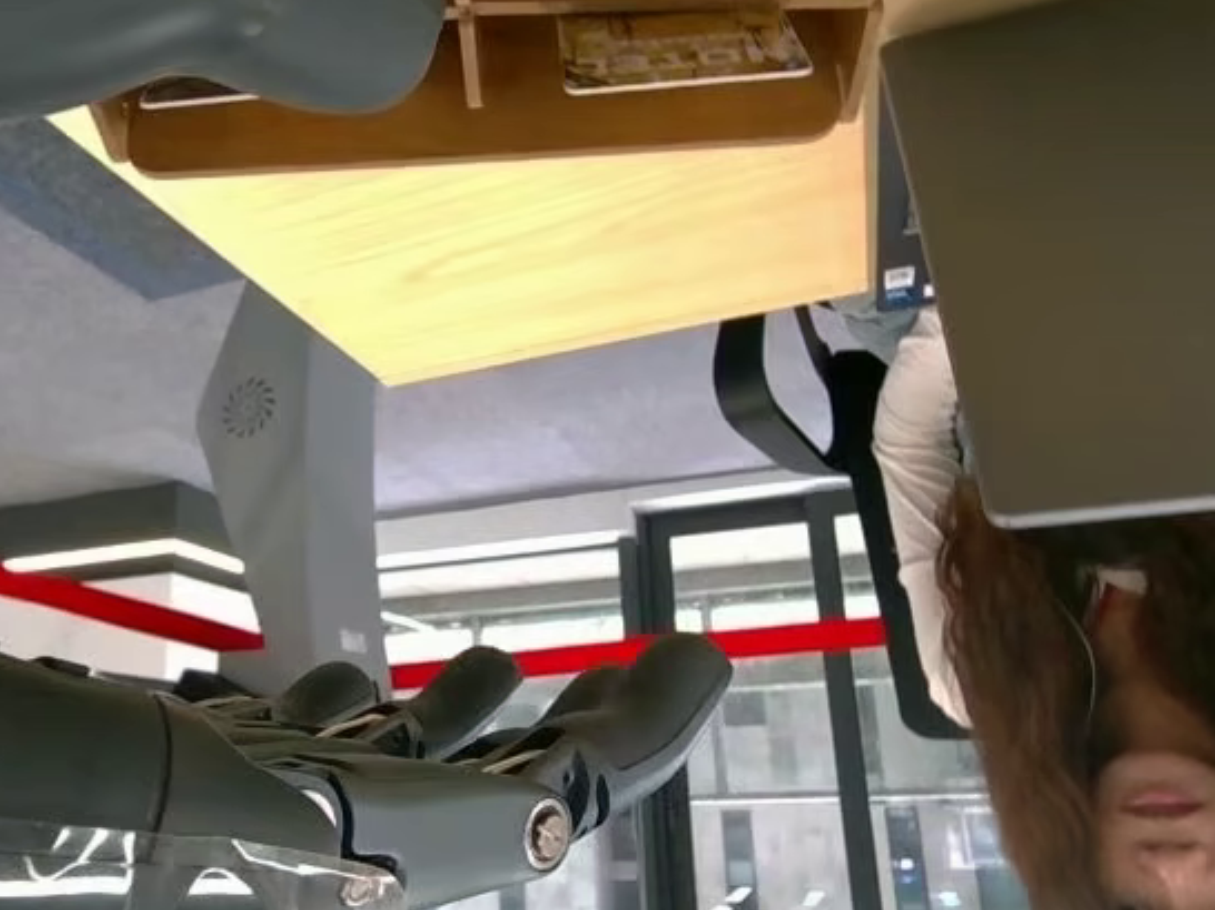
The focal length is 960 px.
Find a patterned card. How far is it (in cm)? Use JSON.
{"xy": [682, 50], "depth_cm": 22.4}
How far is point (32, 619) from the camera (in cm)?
338.8
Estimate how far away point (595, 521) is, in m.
4.075
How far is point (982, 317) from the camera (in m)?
0.297
